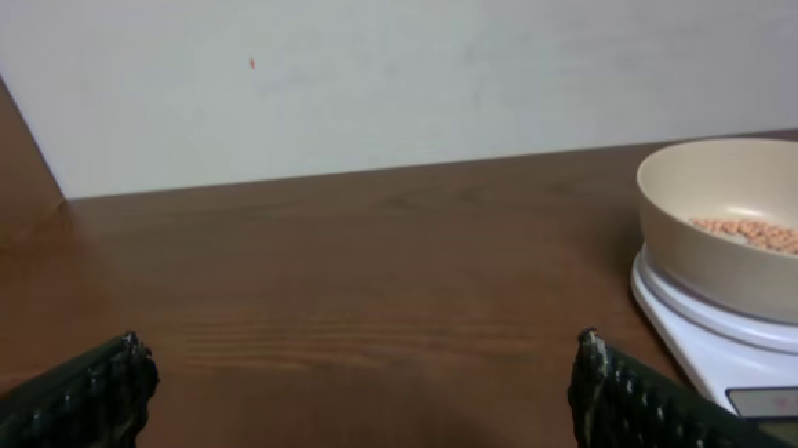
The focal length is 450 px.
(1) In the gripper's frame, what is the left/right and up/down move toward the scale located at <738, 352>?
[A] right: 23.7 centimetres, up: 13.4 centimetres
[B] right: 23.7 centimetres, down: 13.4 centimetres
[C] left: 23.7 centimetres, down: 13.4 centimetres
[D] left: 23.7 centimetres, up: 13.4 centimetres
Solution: B
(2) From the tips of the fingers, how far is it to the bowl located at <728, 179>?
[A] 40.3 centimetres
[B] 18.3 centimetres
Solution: A
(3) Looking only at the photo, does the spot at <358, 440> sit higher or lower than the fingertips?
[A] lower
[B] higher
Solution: A
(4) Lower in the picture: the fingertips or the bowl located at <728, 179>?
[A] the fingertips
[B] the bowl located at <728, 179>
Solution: A
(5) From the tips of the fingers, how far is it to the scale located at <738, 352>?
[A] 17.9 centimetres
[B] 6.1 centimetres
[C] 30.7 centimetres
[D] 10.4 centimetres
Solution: C
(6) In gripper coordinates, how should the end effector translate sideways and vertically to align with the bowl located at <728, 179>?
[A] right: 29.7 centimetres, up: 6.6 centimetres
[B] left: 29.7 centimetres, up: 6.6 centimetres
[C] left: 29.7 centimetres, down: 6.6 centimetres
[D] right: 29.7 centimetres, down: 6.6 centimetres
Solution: D
